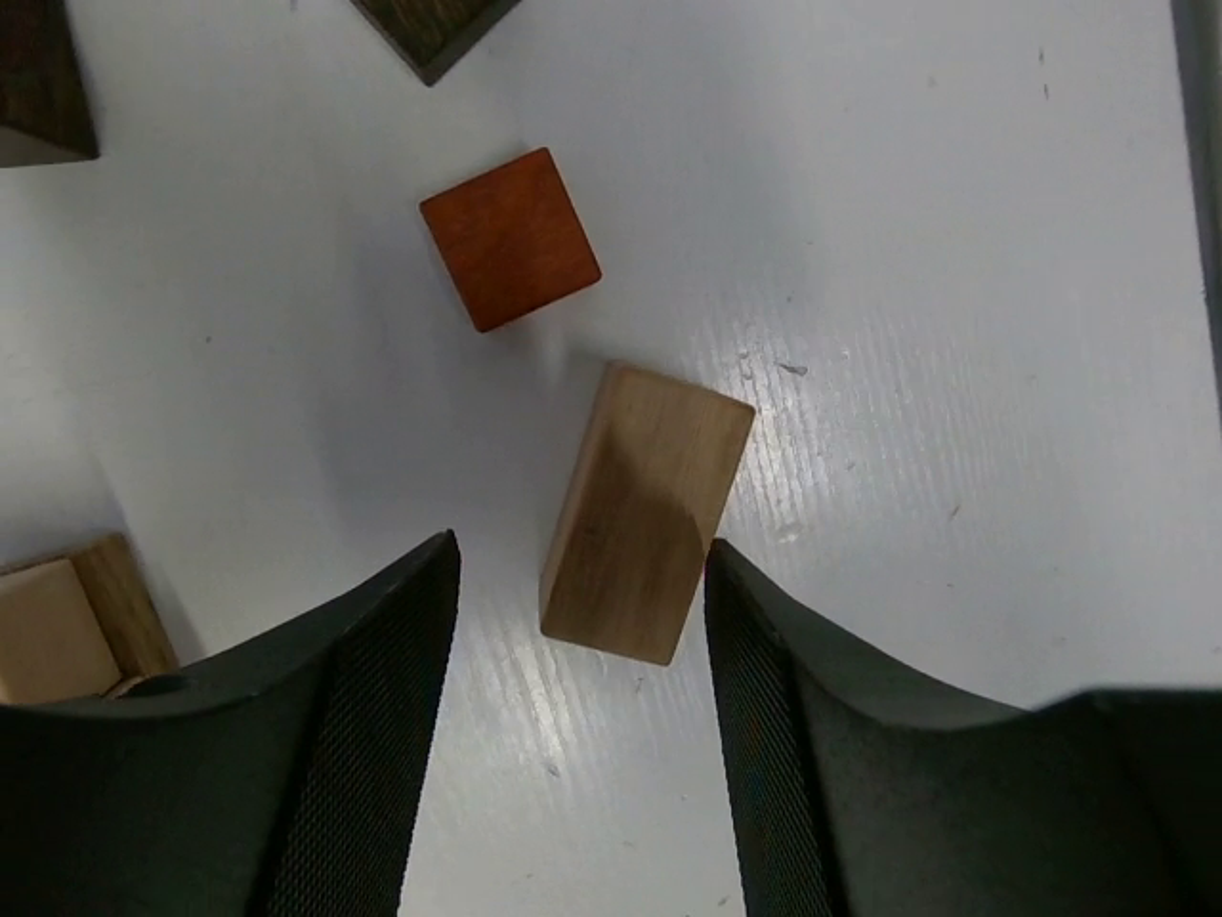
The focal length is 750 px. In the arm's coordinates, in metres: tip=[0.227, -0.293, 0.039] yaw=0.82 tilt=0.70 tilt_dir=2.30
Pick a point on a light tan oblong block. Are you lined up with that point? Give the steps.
Light tan oblong block: pixel (646, 512)
Going straight down, the gripper lands at: (577, 543)
Gap right in the image ~ 0.014 m
Gap up in the image ~ 0.007 m
Image right, in the arm's axes = (cos(yaw), sin(yaw)) = (cos(0.82), sin(0.82)) = (0.682, 0.731)
Image up, in the arm's axes = (-sin(yaw), cos(yaw)) = (-0.731, 0.682)
Move = gap right * image right + gap up * image up = 0.014 * (0.682, 0.731) + 0.007 * (-0.731, 0.682) = (0.004, 0.015) m
Target = tip + move = (0.227, -0.293) + (0.004, 0.015) = (0.231, -0.278) m
Distance to move = sqrt(0.004**2 + 0.015**2) = 0.016 m
Lined up (within 0.02 m)? 0.016 < 0.02, so yes
